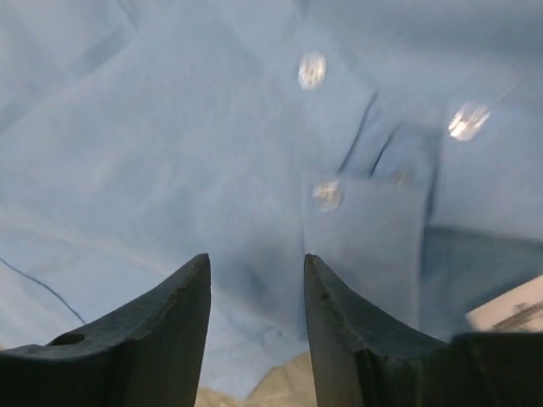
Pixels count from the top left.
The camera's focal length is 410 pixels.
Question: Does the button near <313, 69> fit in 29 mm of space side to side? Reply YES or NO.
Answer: YES

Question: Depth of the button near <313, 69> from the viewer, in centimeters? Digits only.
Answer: 18.5

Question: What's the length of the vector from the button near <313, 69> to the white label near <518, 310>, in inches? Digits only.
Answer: 5.8

